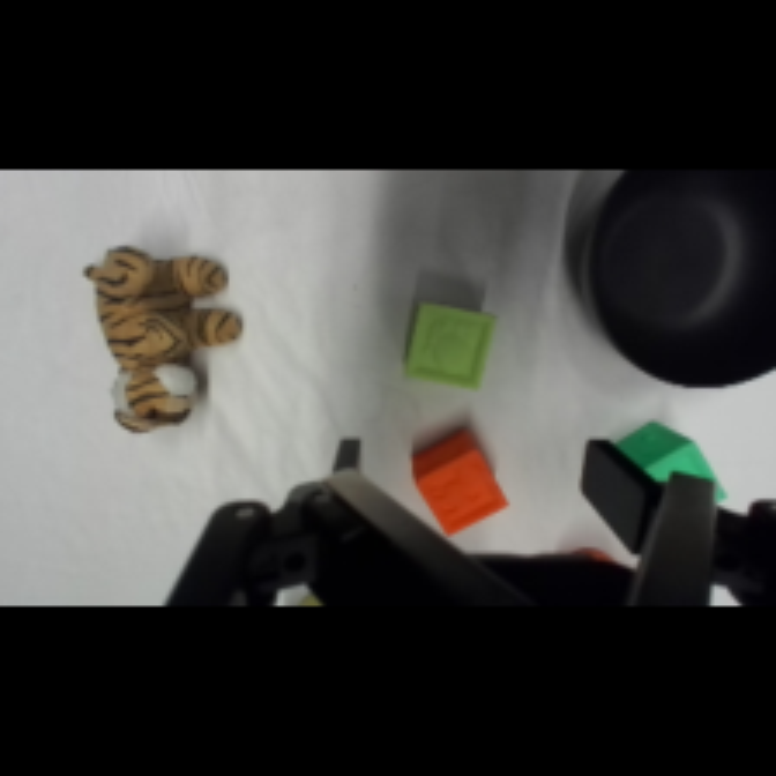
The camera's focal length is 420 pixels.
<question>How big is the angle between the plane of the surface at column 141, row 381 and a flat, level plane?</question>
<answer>15°.</answer>
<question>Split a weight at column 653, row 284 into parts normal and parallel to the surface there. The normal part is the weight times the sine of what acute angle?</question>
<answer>89°.</answer>
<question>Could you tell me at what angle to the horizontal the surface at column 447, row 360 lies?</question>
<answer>6°.</answer>
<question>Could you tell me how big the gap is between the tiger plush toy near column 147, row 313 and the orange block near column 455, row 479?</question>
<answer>0.173 metres.</answer>
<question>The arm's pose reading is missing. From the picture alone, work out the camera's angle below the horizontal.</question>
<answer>79°.</answer>
